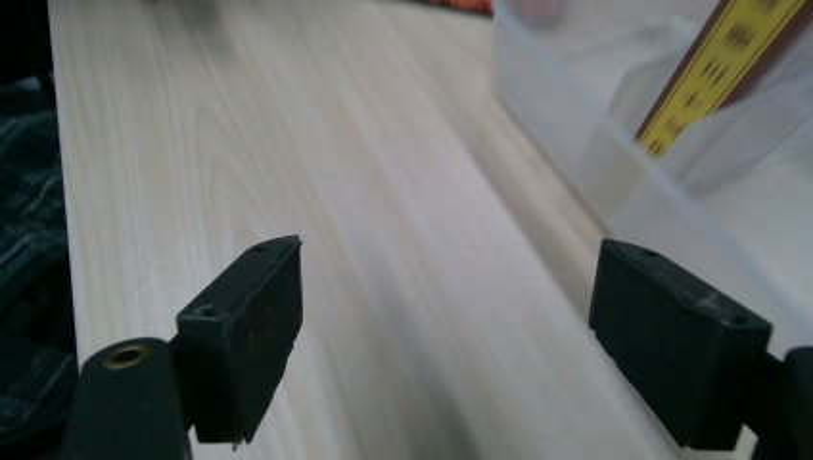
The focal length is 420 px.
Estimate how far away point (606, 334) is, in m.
0.093
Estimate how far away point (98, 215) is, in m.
0.187
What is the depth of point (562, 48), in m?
0.235
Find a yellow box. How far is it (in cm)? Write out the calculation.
Location: (720, 66)
Edge pixels: (692, 45), (746, 90)
Size in pixels = √((746 − 692)² + (90 − 45)²) = 70 px
Physical size ≈ 2.1 cm
Distance from the camera = focal length × physical size / size in pixels = 420 × 2.1 / 70 = 12.6 cm
